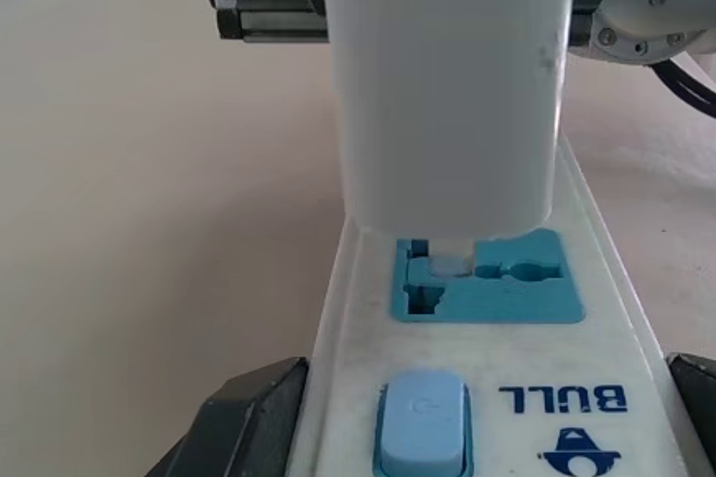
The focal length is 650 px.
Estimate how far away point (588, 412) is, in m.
0.092
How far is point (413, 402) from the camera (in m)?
0.088
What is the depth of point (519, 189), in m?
0.073
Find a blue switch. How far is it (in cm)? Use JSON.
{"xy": [425, 413], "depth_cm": 8.6}
